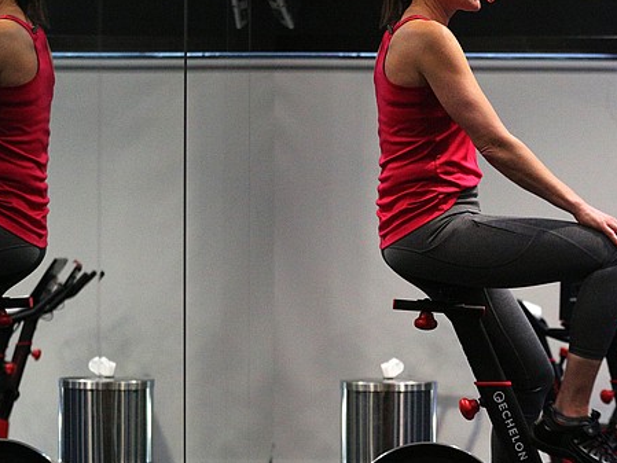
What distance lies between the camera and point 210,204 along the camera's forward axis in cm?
323

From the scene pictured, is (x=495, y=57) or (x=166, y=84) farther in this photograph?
(x=495, y=57)

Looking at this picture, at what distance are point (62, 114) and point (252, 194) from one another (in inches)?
140

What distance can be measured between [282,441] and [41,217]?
17.6 ft

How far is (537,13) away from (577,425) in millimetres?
4211

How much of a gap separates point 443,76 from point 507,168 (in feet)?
0.78

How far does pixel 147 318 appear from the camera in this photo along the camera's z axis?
197 cm

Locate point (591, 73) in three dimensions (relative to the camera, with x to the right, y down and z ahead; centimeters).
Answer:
(156, -87, 649)

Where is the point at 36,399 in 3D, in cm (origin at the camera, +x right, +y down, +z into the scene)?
(-29, 18, 126)

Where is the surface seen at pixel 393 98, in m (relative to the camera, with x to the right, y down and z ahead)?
(0.19, -0.29, 2.58)

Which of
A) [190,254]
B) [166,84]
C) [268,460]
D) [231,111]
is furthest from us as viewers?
[268,460]

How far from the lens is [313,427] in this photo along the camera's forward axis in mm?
6526

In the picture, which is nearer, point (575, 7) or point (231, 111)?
point (231, 111)

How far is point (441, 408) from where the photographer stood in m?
6.34

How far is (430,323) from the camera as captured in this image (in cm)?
265

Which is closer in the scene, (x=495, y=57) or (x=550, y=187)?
(x=550, y=187)

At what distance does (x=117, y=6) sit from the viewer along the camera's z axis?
1727 mm

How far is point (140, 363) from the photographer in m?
1.87

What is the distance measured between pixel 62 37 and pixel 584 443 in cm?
155

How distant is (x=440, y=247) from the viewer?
251cm

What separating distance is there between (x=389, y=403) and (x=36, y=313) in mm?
3353

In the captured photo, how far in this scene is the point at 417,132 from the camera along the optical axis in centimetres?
258

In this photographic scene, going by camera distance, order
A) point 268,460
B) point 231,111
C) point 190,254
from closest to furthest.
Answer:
point 190,254 < point 231,111 < point 268,460
